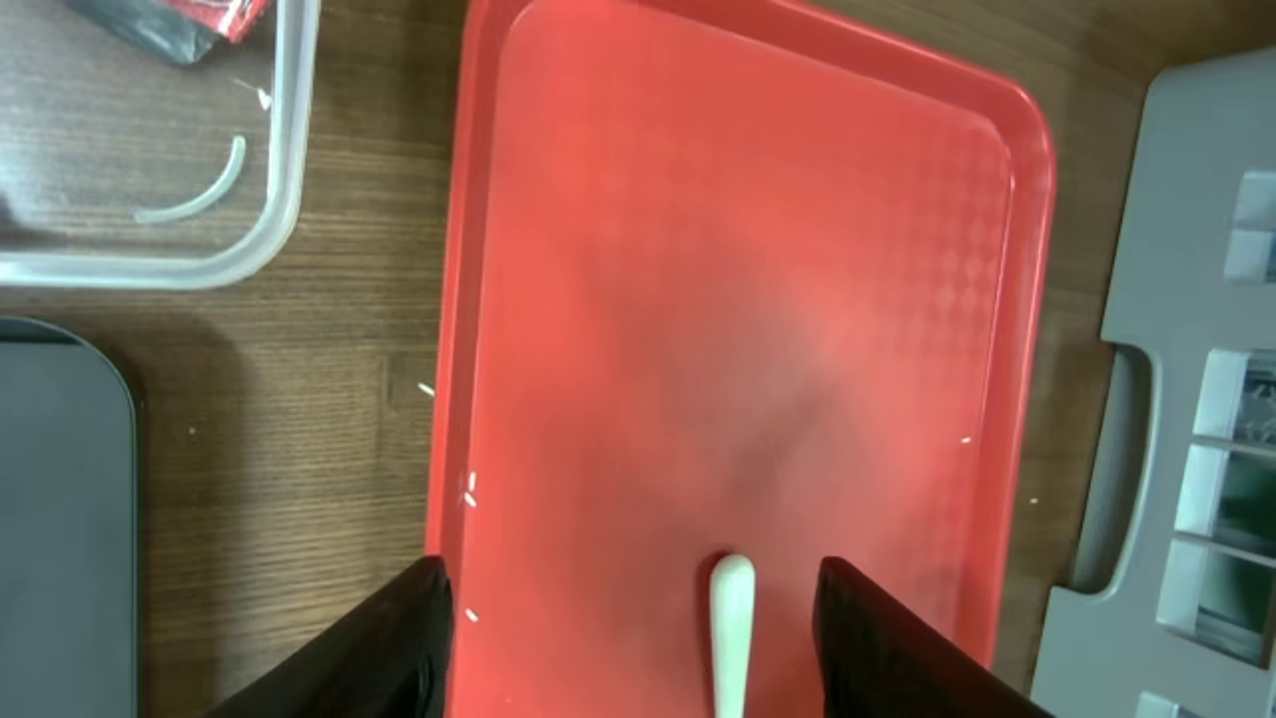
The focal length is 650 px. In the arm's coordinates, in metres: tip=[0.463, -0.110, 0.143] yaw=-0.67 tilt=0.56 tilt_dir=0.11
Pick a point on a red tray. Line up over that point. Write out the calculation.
Red tray: pixel (754, 182)
Going straight down, the gripper lands at: (467, 426)
Offset right in the picture: about 0.120 m
Offset up in the picture: about 0.096 m
Picture right, in the arm's axes = (cos(yaw), sin(yaw)) = (cos(-0.67), sin(-0.67)) = (0.784, -0.621)
Picture up, in the arm's axes = (-sin(yaw), cos(yaw)) = (0.621, 0.784)
Move = offset right * picture right + offset up * picture up = 0.120 * (0.784, -0.621) + 0.096 * (0.621, 0.784) = (0.154, 0.001) m
New position = tip + move = (0.463, -0.110) + (0.154, 0.001) = (0.617, -0.109) m
Length of the move = sqrt(0.154^2 + 0.001^2) = 0.154 m
Lined up already (within 0.02 m)? 0.154 >= 0.02, so no
